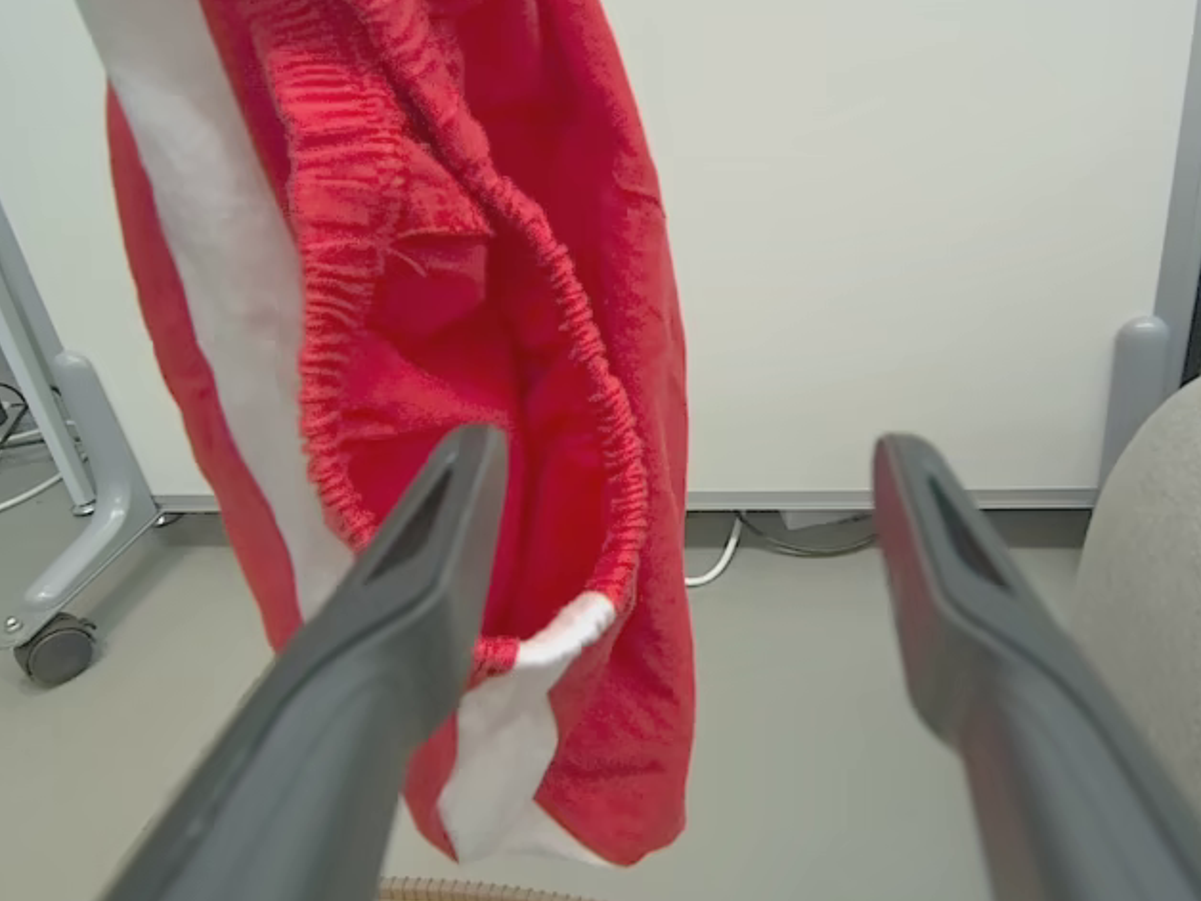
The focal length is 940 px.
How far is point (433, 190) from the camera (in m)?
0.143
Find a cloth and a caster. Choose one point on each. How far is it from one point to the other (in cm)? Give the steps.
Cloth: at (402, 12), depth ≈ 13.5 cm
Caster: at (54, 659), depth ≈ 82.3 cm
Difference in the image plane ≈ 60.0 cm
Depth difference = 82.3 − 13.5 = 68.8 cm
Distance = √(difference in the image plane² + depth difference²) = √(60.0² + 68.8²) = 91.3 cm
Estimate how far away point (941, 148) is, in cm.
67.5
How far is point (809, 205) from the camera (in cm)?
71.0
